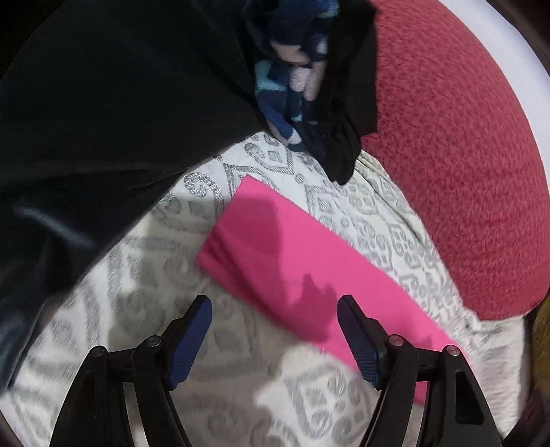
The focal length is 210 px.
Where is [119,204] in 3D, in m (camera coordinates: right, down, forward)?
(-0.088, -0.013, 0.098)

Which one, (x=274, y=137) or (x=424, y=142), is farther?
(x=424, y=142)

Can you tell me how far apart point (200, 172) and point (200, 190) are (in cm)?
2.0

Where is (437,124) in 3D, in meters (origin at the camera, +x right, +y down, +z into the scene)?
(0.316, -0.204, 0.297)

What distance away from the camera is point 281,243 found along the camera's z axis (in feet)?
0.54

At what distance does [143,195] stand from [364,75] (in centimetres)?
31.2

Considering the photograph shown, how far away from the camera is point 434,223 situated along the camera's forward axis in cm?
40.4

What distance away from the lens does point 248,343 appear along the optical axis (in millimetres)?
117

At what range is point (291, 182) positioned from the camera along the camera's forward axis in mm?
232

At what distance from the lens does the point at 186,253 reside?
12.7cm

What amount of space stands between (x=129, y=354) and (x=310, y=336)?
0.12 m

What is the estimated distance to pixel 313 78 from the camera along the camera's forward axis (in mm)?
163

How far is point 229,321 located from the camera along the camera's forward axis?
11.9 centimetres

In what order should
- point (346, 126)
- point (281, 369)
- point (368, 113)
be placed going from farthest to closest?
point (368, 113)
point (346, 126)
point (281, 369)

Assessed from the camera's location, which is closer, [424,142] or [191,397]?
[191,397]

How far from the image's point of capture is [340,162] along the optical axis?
0.28 m

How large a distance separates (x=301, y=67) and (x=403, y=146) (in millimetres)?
312

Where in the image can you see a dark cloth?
(100, 119)
